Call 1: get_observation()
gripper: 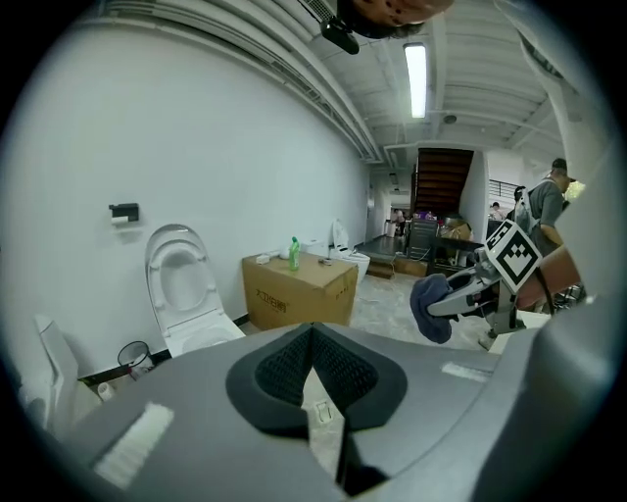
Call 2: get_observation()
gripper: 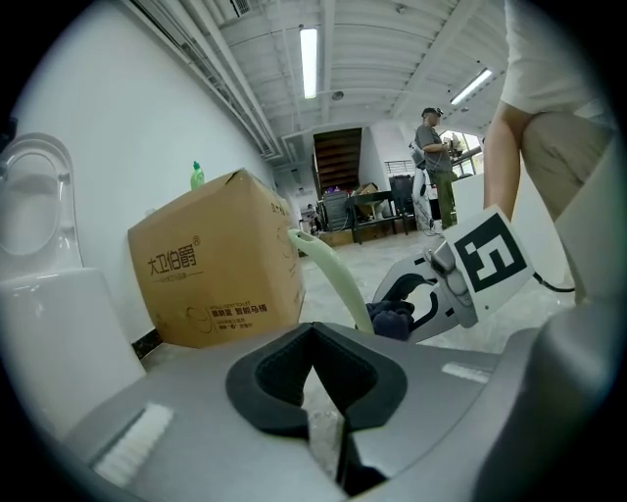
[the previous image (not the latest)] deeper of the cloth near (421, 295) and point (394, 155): Point (394, 155).
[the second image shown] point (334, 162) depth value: 12.4ft.
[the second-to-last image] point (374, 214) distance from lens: 14.5ft.
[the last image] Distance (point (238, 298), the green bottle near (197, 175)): 2.0ft.
